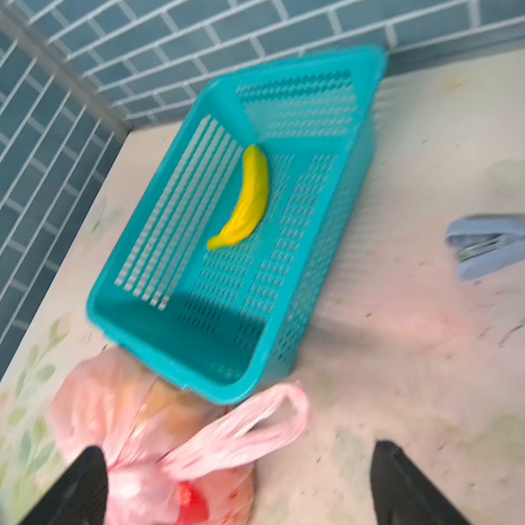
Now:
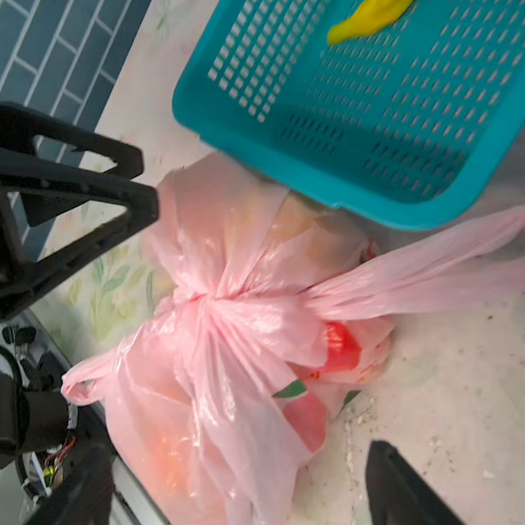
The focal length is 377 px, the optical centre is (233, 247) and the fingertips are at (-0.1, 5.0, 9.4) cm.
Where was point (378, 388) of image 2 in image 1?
out of view
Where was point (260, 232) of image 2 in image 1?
[131, 413]
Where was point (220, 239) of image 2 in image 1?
[102, 422]
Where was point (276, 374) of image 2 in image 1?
out of view
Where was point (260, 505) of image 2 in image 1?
out of view
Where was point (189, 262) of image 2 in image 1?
[78, 443]
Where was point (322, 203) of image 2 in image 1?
[177, 385]
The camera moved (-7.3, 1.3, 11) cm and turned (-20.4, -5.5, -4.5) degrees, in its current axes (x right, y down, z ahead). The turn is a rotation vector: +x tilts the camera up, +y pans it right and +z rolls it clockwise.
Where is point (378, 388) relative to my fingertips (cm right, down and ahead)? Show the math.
Same point in image 1: out of view, so can't triangulate
Estimated depth ~ 28.2 cm
Right of the camera ~ 10.8 cm
Down from the camera ~ 9.8 cm
From the fingertips = (right, down, depth) - fingertips = (10.8, 9.8, 28.2) - (-0.1, 5.0, 9.4) = (10.9, 4.8, 18.8) cm
Between the fingers? no
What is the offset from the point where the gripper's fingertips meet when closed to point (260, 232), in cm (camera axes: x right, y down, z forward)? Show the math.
Same point in image 1: (131, 413)
Lens distortion: small
Without the rotation = (131, 413) rotated by (20.4, 5.5, 4.5) degrees = (169, 261)
Disparity in x = 169 - 260 = -91 px
Pixels from centre = 169 - 233 = -64 px
Depth = (focal length * move right - pixels from centre * move ahead) / disparity = (377 * (-7.3) - (-64) * 11) / (-91) = (-2752.1 - (-704)) / (-91) = -2048.1 / (-91) = 22.5 cm
Right of the camera = (x - centre x) * depth / focal length = (260 - 233) * 22.5 / 377 = 1.6 cm
Down from the camera = (y - centre y) * depth / focal length = (232 - 247) * 22.5 / 377 = -0.9 cm
From the fingertips = (right, down, depth) - fingertips = (1.6, -0.9, 22.5) - (-0.1, 5.0, 9.4) = (1.7, -5.9, 13.1) cm
Between the fingers? no
